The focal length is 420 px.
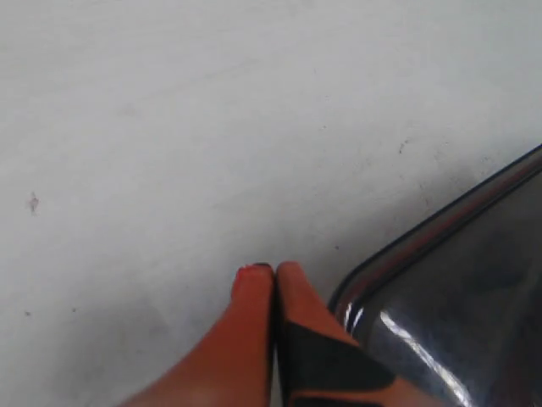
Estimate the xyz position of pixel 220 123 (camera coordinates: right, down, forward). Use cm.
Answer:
(-2.4, -2.9, 20.0)

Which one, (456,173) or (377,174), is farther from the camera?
(456,173)

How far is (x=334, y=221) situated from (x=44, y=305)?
0.133 metres

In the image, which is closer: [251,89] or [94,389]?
[94,389]

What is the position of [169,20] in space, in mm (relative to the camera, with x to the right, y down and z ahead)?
(-48, -79, 204)

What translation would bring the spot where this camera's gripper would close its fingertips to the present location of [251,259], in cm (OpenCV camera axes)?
(-1.0, 0.1, 6.7)

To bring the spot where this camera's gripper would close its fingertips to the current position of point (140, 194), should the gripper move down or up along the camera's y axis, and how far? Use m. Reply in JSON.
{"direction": "up", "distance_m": 0.028}

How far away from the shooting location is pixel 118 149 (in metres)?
0.173

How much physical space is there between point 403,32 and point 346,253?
6.75 inches

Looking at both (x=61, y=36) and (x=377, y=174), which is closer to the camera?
(x=61, y=36)

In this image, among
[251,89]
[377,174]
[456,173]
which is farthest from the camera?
[456,173]

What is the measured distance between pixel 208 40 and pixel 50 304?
139mm

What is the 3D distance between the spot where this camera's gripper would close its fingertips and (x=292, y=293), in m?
0.025

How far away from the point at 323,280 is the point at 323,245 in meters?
0.017

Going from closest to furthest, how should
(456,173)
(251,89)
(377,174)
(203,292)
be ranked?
(203,292) → (251,89) → (377,174) → (456,173)

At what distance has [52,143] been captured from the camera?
0.162 meters

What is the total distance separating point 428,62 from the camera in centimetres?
29.8

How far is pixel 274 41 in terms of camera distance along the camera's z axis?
0.233 metres

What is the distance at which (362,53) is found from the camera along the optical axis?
0.873 feet

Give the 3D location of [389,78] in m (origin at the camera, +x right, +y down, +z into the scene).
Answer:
(0.078, -0.069, 0.272)

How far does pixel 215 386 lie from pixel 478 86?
32.5cm

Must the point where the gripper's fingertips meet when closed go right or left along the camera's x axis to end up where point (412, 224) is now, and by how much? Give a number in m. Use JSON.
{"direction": "right", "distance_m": 0.080}

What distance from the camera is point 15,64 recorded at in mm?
164

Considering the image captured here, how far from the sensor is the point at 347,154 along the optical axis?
0.234 meters

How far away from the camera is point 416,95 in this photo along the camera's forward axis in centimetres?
28.0

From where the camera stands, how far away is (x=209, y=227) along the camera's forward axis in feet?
0.596

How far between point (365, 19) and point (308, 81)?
7.7 cm
